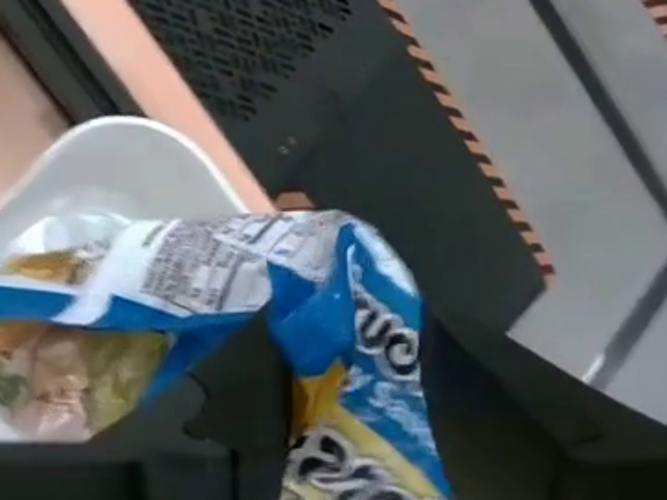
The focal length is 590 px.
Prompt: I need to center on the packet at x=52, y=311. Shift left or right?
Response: left

